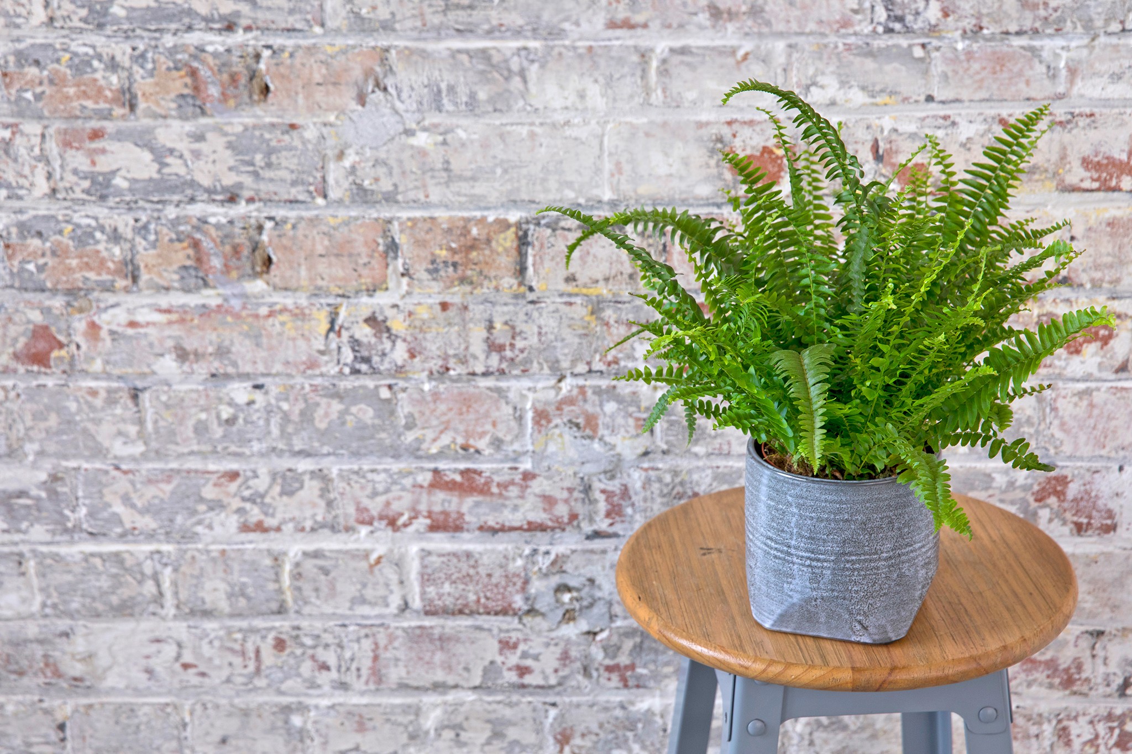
Taking depth into account, the chipped brick at <190, 162> and the pot rim at <810, 479> are 24.4 inches apart.
Of the boston fern at <855, 306> and the chipped brick at <190, 162>, the one farther from the camera is the chipped brick.
The green fern frond at <808, 394> is at a depth of 29.8 inches.
The real-world distance between the gray ceramic pot at <837, 554> and the green fern frond at <808, 394> is approximately 4.9 inches.
Taking depth into account, the boston fern at <855, 306> and the round wooden seat at <939, 644> are 8.9 inches apart.
The distance between the lens and the gray ceramic pot at <837, 554> is 32.3 inches.
The camera depth at the round wooden seat at <939, 644> is 32.9 inches.
Relative to the camera, the pot rim at <810, 479> sits at a depth of 32.2 inches.
